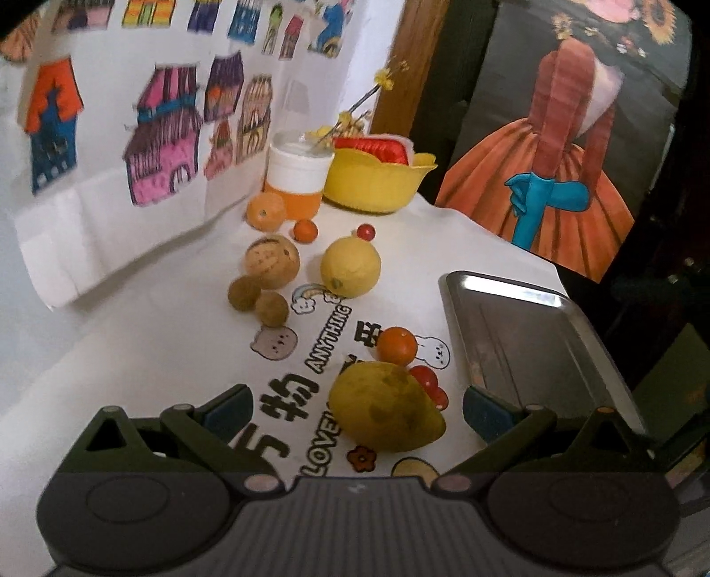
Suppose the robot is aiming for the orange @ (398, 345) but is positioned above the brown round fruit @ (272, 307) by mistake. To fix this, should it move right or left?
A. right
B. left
A. right

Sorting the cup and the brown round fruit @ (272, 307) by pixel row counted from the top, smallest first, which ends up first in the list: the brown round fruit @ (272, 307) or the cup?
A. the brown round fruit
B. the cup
B. the cup

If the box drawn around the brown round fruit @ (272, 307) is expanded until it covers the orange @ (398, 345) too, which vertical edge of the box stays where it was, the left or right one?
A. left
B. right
A. left

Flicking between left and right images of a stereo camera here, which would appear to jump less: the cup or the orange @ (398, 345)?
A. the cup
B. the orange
A. the cup

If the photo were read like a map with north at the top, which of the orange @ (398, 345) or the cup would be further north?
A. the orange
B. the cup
B. the cup

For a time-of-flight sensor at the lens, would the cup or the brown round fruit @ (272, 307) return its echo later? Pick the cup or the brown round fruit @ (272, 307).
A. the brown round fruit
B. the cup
B. the cup

